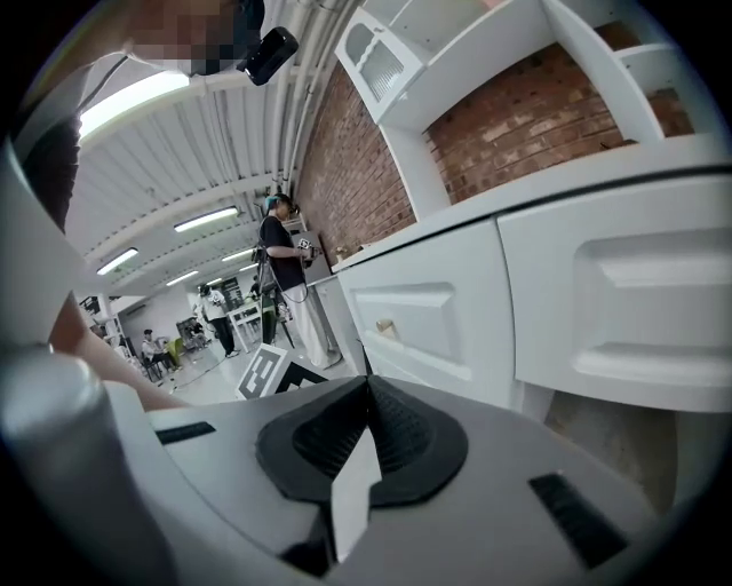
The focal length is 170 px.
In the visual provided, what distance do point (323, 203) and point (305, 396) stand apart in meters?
2.366

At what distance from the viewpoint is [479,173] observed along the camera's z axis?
1.854 feet

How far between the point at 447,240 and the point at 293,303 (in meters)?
1.354

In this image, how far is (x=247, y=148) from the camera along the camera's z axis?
1.768 meters

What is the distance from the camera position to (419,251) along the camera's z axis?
0.180 meters

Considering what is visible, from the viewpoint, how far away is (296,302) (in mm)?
1305

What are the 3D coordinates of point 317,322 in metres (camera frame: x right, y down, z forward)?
(-0.421, 0.263, 1.407)

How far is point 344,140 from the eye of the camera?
1203 mm

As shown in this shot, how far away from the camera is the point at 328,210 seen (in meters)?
1.988

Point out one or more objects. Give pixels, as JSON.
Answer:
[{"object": "drawer knob", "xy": [387, 330]}]

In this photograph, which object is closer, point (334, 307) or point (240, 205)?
point (334, 307)

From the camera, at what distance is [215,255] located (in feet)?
12.024

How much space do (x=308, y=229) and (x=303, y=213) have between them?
1.031 ft

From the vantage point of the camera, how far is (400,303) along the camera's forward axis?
0.246m

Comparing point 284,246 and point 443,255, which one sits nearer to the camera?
point 443,255

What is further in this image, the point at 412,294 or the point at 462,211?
the point at 412,294

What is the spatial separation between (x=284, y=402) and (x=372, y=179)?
1.387 metres

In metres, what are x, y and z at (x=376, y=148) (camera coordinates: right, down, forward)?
(0.063, -0.966, 0.973)
